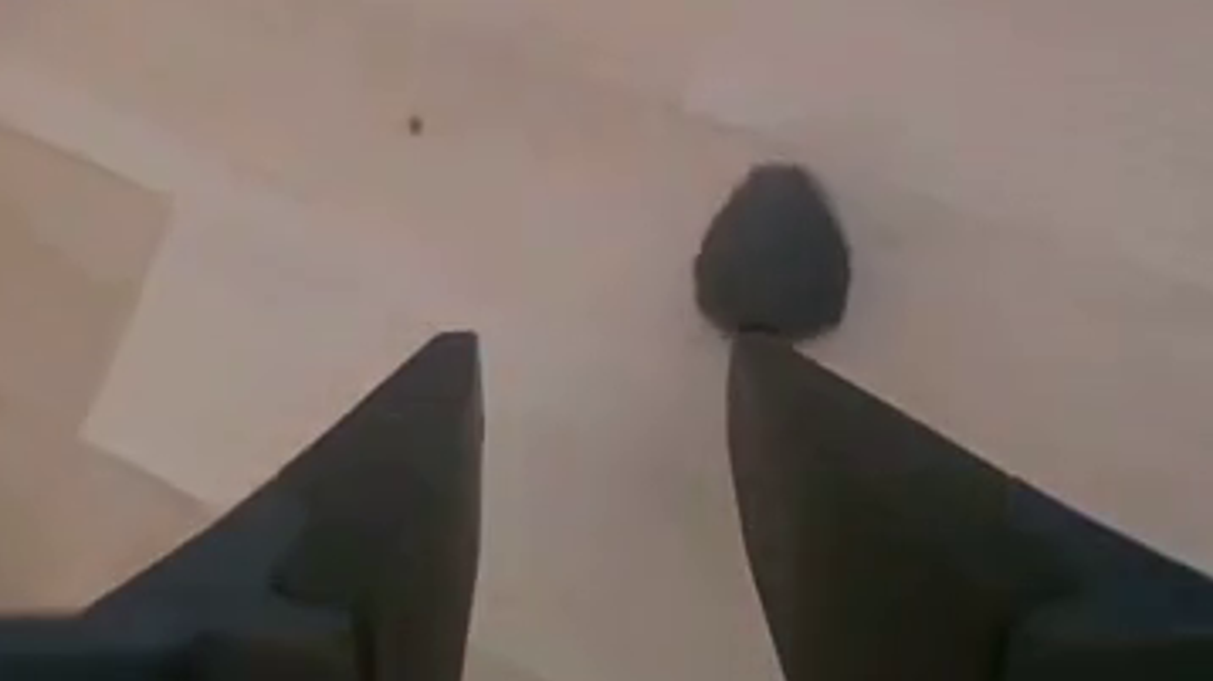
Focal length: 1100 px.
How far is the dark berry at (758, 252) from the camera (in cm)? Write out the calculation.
Physical size ≈ 2.3 cm
Endpoints: (699, 252), (848, 252)
Size in the image = 848 - 699 = 149 px
Distance = focal length · physical size / size in the image = 1100 · 2.3 / 149 = 17.0 cm
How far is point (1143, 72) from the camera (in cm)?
17.0
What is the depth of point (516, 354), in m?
0.186
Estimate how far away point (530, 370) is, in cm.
18.5
